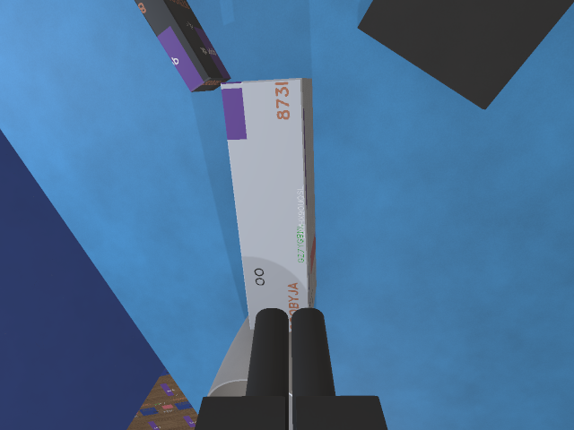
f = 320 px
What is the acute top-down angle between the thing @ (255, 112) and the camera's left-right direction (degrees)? 87°.
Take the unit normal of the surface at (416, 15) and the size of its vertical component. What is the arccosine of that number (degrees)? 0°.
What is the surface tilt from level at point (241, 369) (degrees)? 90°.
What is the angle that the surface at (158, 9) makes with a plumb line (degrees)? 90°.
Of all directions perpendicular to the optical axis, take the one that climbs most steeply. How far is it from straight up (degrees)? 66°.
